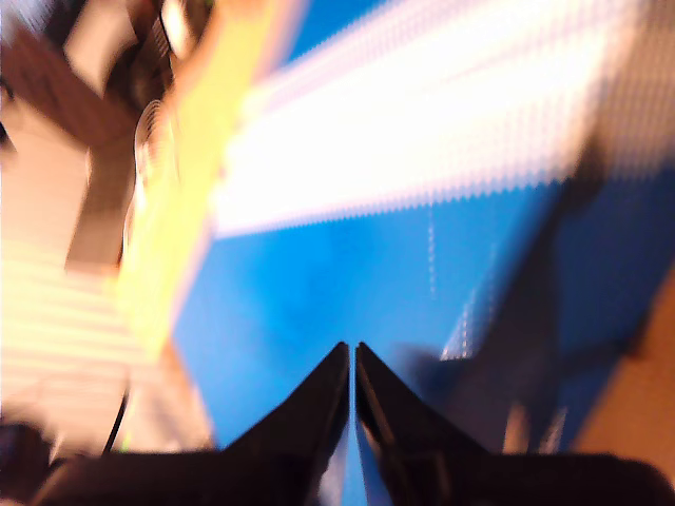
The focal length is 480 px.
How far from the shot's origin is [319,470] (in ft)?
0.27

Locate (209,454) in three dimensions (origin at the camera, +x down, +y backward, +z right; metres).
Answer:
(0.024, -0.058, -0.016)

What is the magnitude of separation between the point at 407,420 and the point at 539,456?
34 millimetres

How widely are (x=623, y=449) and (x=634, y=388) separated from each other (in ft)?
0.08

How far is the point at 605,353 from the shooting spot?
0.20 m

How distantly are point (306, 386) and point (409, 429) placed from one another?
2.7 centimetres

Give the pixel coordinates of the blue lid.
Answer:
[347,264]

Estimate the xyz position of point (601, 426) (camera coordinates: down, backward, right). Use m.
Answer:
(0.075, -0.208, 0.111)

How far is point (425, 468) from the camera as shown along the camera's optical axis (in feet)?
0.20

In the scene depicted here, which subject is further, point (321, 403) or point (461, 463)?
point (321, 403)

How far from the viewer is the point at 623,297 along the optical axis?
188 mm

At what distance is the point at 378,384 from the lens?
0.10 meters

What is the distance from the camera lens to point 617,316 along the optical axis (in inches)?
7.50

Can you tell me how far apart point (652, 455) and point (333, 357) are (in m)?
0.16

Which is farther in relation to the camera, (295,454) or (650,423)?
(650,423)

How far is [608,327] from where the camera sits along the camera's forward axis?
0.624 feet

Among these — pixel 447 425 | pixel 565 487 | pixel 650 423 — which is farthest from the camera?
pixel 650 423

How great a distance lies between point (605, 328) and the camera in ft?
0.62
